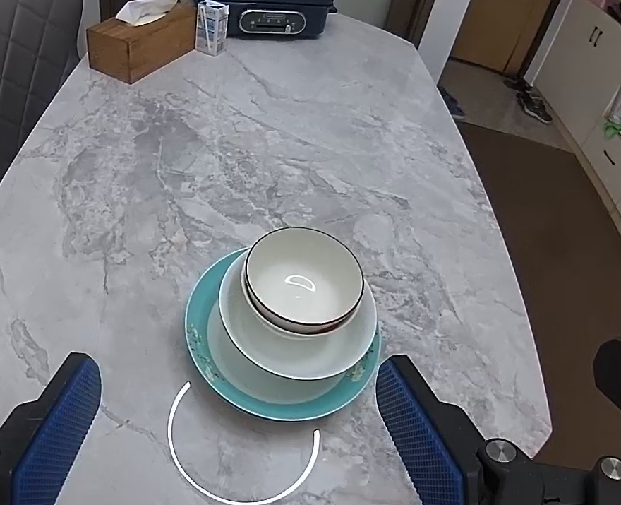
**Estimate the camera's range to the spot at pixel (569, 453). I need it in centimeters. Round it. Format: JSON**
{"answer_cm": 128}

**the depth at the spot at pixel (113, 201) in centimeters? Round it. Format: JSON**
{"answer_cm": 54}

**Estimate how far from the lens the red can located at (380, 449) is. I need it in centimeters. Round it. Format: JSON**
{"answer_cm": null}

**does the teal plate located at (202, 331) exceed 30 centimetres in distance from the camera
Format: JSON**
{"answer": true}

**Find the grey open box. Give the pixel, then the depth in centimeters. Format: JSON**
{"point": null, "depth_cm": null}

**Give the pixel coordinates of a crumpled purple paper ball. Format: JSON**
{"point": null}

